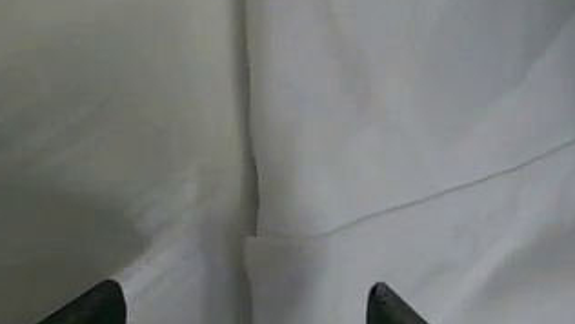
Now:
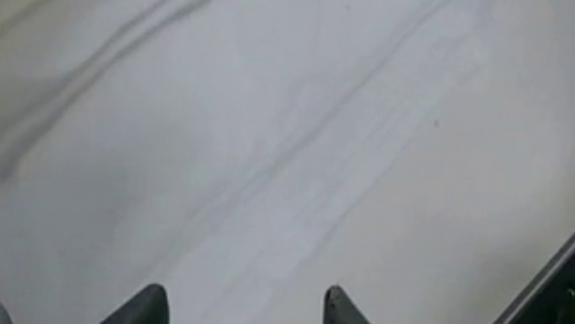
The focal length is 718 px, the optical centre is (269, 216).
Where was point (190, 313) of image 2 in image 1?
out of view
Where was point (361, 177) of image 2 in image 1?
out of view
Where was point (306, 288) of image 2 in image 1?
out of view
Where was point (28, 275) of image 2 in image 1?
out of view
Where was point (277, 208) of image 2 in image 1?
out of view
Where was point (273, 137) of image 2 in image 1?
out of view
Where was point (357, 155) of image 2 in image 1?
out of view
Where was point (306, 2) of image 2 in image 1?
out of view
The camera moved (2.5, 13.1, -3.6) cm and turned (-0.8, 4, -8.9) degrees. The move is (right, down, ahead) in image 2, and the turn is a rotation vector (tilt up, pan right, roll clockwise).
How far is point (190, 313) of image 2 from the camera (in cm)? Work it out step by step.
In image 1: out of view, so can't triangulate
Depth ≈ 29.5 cm
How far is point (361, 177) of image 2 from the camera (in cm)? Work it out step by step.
In image 1: out of view, so can't triangulate
Depth ≈ 35.8 cm
